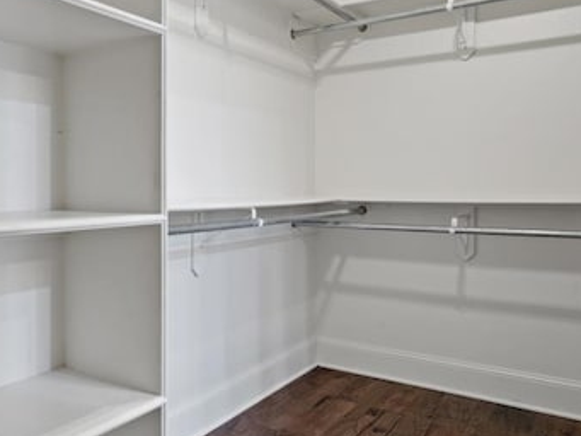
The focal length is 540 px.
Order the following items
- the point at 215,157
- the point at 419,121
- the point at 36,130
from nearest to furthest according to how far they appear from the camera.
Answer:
the point at 36,130
the point at 215,157
the point at 419,121

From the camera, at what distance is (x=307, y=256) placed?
3193 millimetres

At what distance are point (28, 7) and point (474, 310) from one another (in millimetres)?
2530

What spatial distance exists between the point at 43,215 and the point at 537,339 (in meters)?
2.41

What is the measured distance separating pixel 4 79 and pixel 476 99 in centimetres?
229

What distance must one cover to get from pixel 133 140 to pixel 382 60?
2.10 metres

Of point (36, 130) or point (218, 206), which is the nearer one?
point (36, 130)

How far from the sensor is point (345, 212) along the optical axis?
3065mm

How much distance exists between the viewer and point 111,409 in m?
1.16

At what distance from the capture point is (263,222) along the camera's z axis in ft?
7.46

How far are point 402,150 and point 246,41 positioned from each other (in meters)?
1.05

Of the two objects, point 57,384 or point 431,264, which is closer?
point 57,384

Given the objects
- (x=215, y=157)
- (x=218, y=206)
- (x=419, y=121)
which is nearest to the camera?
(x=218, y=206)

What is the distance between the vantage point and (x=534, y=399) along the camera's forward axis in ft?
9.05

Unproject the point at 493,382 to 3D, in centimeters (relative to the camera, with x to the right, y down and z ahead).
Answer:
(99, 80, 284)

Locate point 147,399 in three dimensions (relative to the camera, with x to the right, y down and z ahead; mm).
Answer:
(-330, 412, 1226)

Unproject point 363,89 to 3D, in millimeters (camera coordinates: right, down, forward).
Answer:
(406, -736, 3065)

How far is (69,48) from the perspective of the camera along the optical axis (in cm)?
127

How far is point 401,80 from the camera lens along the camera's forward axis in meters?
2.96

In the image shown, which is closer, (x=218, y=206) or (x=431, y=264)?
(x=218, y=206)

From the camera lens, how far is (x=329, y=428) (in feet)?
8.09

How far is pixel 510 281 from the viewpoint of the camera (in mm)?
2801

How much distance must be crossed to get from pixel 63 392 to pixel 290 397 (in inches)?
67.1
